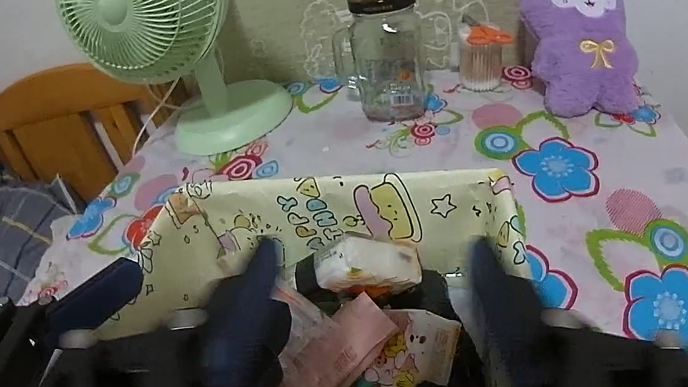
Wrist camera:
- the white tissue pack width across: 1.0 inches
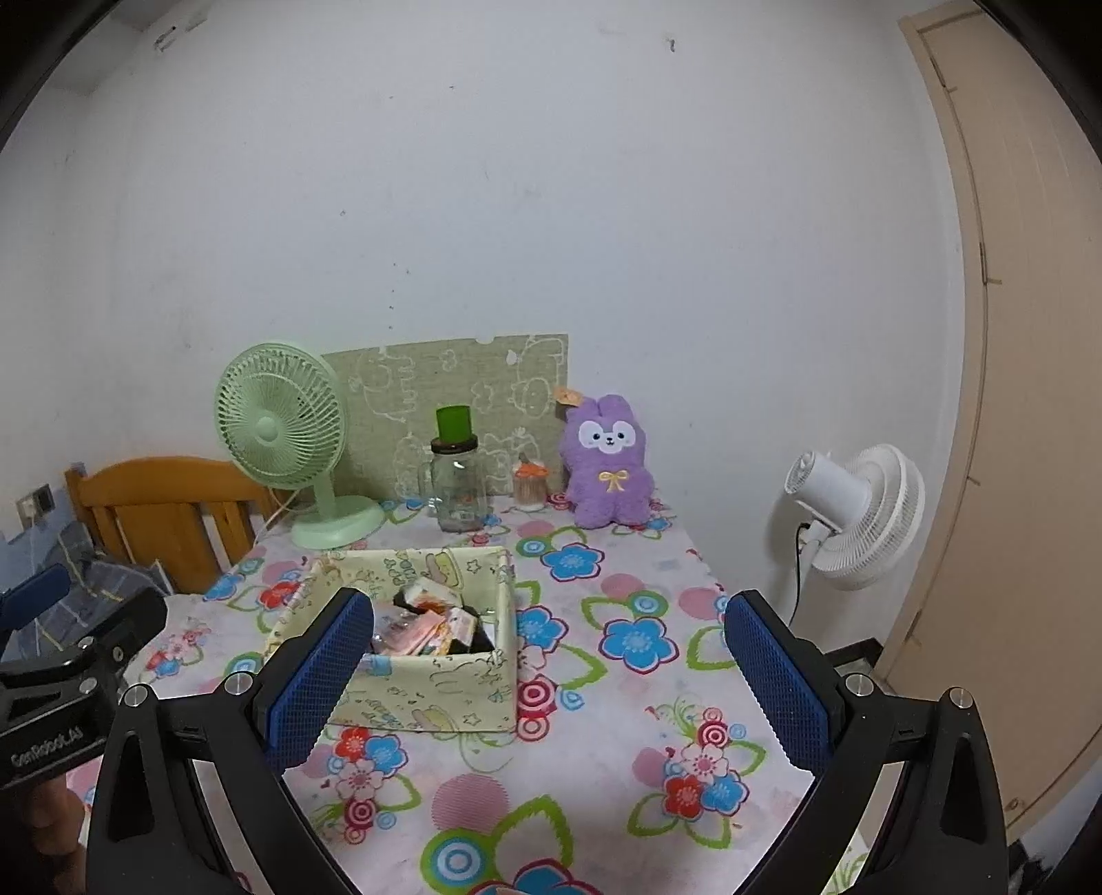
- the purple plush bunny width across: 4.9 inches
